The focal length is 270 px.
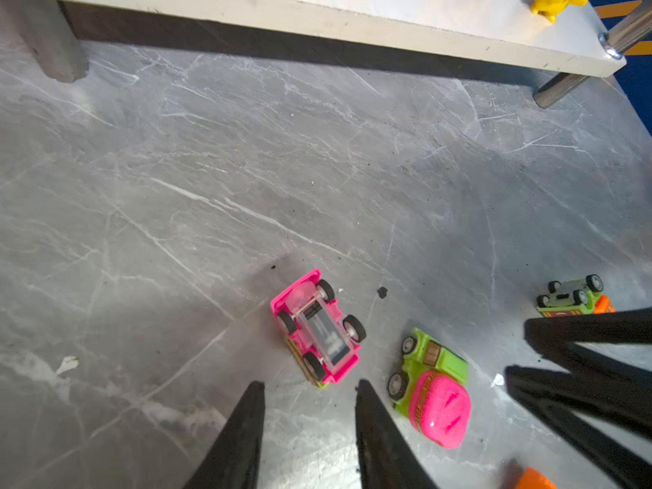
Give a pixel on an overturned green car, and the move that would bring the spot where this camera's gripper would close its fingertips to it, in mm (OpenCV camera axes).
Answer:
(572, 296), offset (191, -12, 123)

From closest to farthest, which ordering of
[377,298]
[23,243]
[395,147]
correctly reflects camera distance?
[23,243] → [377,298] → [395,147]

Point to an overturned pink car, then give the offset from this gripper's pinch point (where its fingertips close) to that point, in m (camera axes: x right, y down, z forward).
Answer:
(316, 328), offset (0.002, -0.013, 0.033)

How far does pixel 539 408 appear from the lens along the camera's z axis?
11.4 centimetres

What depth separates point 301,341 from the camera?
12.7 cm

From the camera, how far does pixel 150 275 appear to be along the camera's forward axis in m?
0.135

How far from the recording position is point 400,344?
0.178 metres

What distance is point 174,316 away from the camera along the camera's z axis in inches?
5.28

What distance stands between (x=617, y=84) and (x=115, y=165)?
26.55 inches

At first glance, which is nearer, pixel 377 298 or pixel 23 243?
pixel 23 243

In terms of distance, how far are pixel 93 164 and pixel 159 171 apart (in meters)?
0.031

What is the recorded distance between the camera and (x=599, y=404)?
0.094 meters

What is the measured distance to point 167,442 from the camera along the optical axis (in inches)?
4.71

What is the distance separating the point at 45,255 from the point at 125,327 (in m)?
0.048

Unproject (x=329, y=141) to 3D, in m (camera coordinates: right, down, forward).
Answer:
(0.002, -0.072, 0.204)

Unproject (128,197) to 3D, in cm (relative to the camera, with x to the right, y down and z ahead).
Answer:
(-10.7, -2.4, 14.1)

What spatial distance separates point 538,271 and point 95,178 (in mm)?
329

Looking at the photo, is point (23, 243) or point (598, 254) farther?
point (598, 254)

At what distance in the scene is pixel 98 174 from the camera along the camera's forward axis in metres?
0.138
